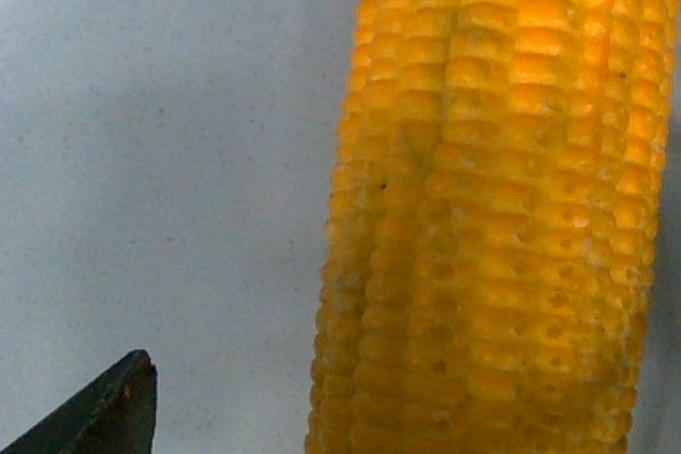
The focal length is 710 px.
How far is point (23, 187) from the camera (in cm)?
14.9
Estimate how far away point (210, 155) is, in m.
0.145
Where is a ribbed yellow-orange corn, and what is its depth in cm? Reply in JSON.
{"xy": [495, 219], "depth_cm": 9.1}
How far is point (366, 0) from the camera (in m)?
0.108
